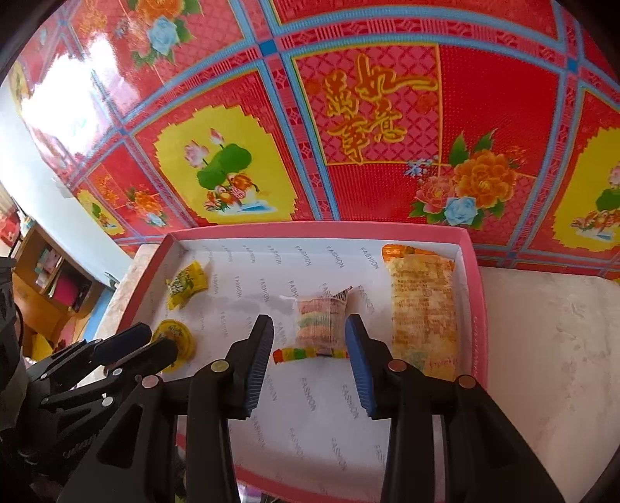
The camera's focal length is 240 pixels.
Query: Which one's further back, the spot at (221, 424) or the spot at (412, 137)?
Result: spot at (412, 137)
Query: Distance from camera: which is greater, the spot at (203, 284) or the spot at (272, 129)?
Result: spot at (203, 284)
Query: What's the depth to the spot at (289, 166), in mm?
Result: 139
